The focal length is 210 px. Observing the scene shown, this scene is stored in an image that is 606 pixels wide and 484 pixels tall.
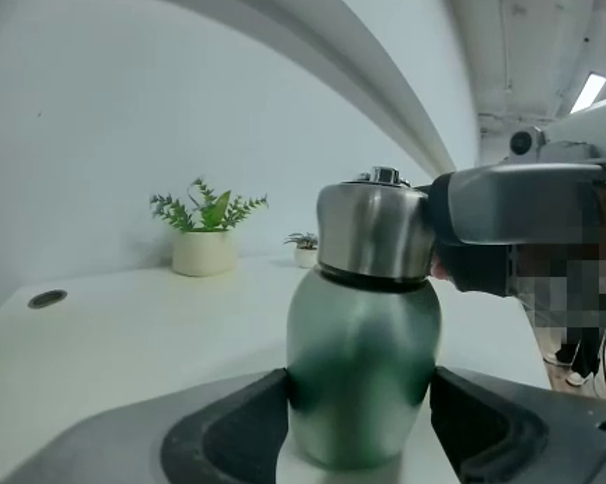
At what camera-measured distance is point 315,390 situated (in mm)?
68

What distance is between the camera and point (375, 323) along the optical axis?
0.059m

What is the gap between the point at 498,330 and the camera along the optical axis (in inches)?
7.57

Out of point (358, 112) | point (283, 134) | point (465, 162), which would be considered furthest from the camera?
point (465, 162)

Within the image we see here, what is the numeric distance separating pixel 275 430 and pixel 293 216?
623 mm

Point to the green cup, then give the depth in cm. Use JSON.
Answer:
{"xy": [363, 360], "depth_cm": 5.8}

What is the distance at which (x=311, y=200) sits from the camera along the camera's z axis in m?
0.707

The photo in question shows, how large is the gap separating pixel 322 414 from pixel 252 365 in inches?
4.44

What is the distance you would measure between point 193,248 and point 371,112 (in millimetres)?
882

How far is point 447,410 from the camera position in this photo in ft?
0.167

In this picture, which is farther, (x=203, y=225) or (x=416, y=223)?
(x=203, y=225)

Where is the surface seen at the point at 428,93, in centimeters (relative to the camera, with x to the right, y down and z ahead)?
(59.3, -80.2, 85.9)

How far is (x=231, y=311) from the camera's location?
10.17 inches

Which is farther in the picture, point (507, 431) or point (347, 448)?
point (347, 448)

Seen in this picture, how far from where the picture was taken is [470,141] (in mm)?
2040

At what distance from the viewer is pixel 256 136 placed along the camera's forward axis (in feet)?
1.767

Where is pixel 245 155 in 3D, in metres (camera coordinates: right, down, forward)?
(-0.147, -0.214, 0.529)

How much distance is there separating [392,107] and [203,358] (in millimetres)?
1200
